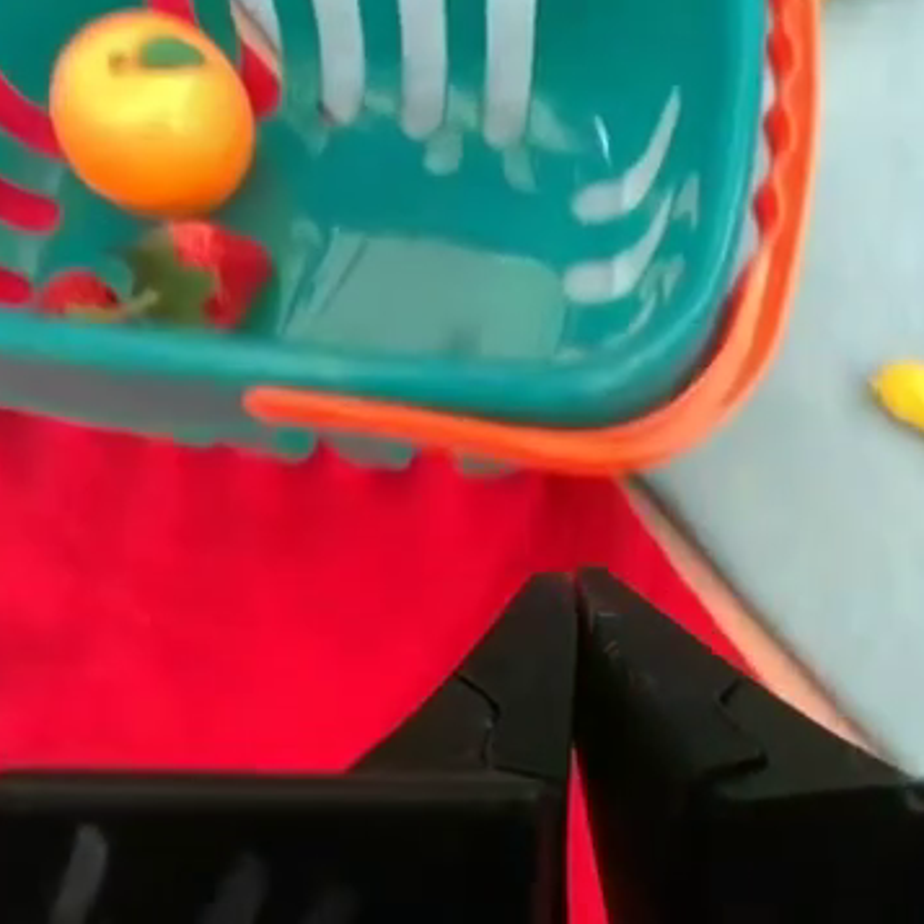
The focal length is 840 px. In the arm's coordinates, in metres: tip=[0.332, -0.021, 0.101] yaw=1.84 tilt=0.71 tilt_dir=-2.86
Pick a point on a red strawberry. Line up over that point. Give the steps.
Red strawberry: pixel (166, 273)
Where the gripper would land: (520, 695)
Offset right in the image ≈ -0.092 m
Offset up in the image ≈ 0.109 m
Image right, in the arm's axes = (cos(yaw), sin(yaw)) = (cos(1.84), sin(1.84)) = (-0.266, 0.964)
Image up, in the arm's axes = (-sin(yaw), cos(yaw)) = (-0.964, -0.266)
Move = offset right · image right + offset up · image up = -0.092 · (-0.266, 0.964) + 0.109 · (-0.964, -0.266) = (-0.081, -0.118) m
New position = tip + move = (0.332, -0.021) + (-0.081, -0.118) = (0.251, -0.139) m
Length of the move = √((-0.081)² + (-0.118)²) = 0.143 m
Lined up before the move (within 0.02 m)? 0.143 ≥ 0.02, so no
